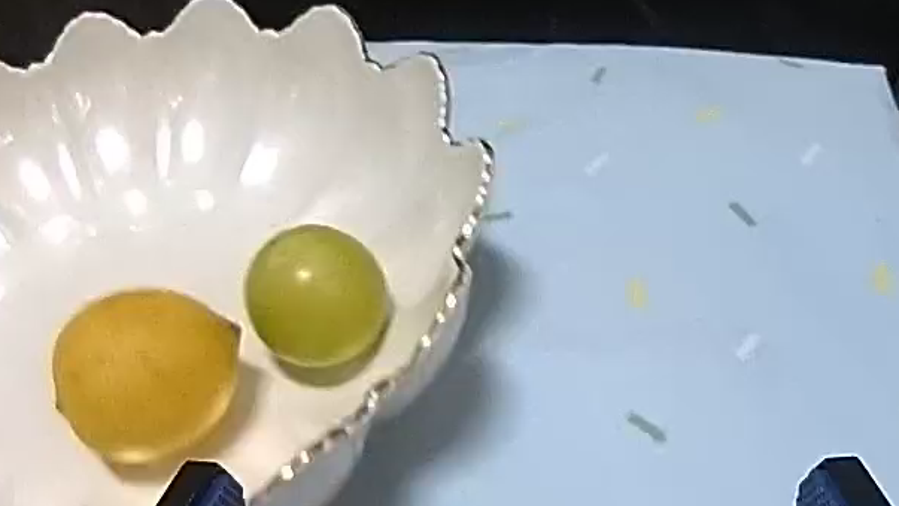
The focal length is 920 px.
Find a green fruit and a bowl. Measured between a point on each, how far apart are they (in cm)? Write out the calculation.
Green fruit: pixel (319, 299), depth ≈ 28.2 cm
Bowl: pixel (136, 157), depth ≈ 38.3 cm
Difference across the image ≈ 12.0 cm
Depth difference = 38.3 - 28.2 = 10.1 cm
Total distance = sqrt(difference across the image^2 + depth difference^2) = sqrt(12.0^2 + 10.1^2) = 15.7 cm
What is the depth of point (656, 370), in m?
0.315
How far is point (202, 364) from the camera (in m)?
0.269
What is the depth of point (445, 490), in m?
0.283
